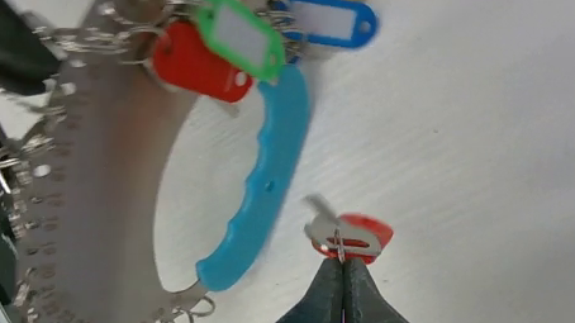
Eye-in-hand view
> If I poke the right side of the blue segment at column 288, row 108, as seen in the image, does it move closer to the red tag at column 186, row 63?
yes
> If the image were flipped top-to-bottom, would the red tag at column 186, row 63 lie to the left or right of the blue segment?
left
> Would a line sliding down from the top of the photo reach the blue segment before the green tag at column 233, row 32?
no
